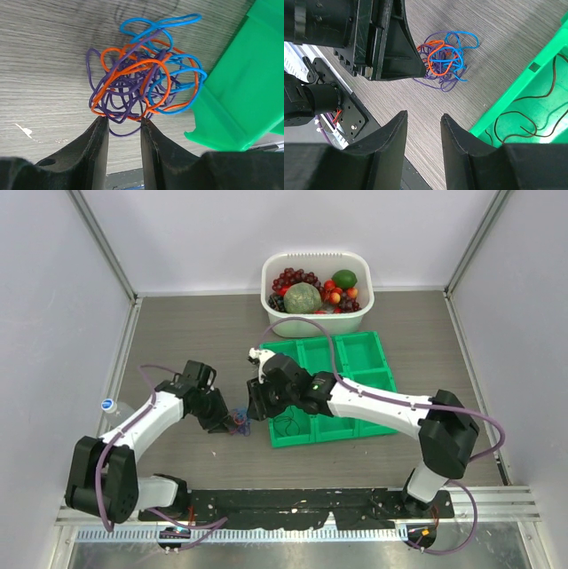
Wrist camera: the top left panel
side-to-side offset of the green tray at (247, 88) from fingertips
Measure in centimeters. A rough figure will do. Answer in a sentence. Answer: The sideways correction needed to align the end effector with the green tray at (247, 88) is 10 centimeters right.
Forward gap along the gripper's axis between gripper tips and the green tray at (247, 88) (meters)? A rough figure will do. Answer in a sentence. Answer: The axial distance from the jaws to the green tray at (247, 88) is 0.04 meters.
